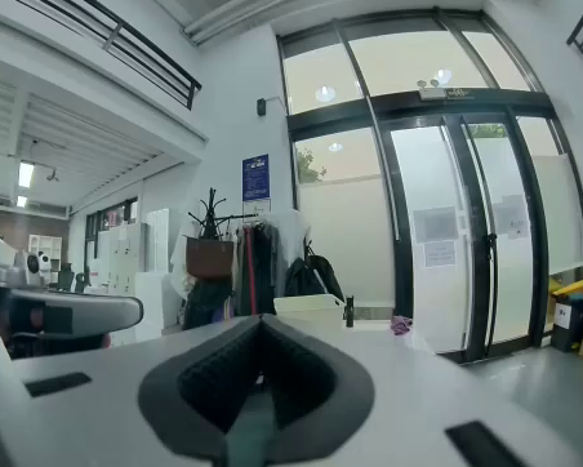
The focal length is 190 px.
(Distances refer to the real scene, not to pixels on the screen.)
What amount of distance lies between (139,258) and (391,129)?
9.837 ft

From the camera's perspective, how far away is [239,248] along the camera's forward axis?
145.3 cm

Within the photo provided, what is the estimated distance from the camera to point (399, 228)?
169.9 centimetres

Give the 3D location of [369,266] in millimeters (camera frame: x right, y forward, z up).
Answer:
(740, 1814, -312)

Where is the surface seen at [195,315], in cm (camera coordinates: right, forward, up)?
(-64.2, 118.2, -57.5)

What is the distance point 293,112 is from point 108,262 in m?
3.102

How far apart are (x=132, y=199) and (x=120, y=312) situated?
4011 millimetres

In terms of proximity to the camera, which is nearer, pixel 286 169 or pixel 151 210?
pixel 286 169

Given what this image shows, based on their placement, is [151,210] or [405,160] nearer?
[405,160]

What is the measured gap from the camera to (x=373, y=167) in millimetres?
1874

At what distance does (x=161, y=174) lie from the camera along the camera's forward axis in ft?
7.650

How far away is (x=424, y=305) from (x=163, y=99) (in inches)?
126.34

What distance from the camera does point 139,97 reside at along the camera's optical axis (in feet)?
4.086

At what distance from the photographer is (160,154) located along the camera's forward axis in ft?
7.422

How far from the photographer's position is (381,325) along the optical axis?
3.305 feet

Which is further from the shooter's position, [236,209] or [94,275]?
[94,275]

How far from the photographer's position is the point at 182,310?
163.7 centimetres

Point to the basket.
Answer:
(307, 306)
